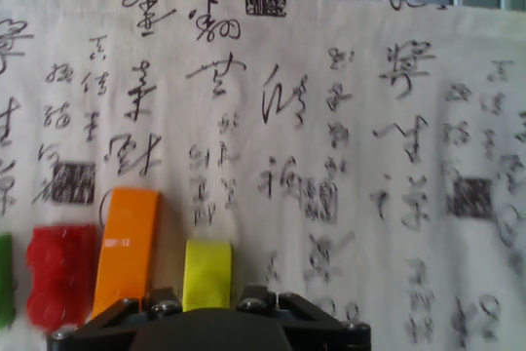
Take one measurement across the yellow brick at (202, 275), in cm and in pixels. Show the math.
Actual span ≈ 3.1 cm
Edges: (184, 274), (231, 277)
Span in the image = sqrt((231 - 184)^2 + (277 - 274)^2) = 47 px
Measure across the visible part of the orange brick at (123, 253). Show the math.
Actual span ≈ 3.3 cm
Edges: (101, 251), (151, 257)
Span in the image = sqrt((151 - 101)^2 + (257 - 251)^2) = 50 px
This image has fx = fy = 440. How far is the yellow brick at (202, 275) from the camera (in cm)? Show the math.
Distance = focal length * actual span / span in the image = 440 * 3.1 / 47 = 29.0 cm
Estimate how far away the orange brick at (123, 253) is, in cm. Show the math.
Distance = focal length * actual span / span in the image = 440 * 3.3 / 50 = 29.0 cm
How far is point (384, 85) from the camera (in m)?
0.341
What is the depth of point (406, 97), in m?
0.341
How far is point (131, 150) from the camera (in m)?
0.328
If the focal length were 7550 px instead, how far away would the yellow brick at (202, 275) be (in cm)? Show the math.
Distance = focal length * actual span / span in the image = 7550 * 3.1 / 47 = 498.0 cm
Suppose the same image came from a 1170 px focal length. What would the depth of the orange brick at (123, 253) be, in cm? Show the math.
Distance = focal length * actual span / span in the image = 1170 * 3.3 / 50 = 77.2 cm
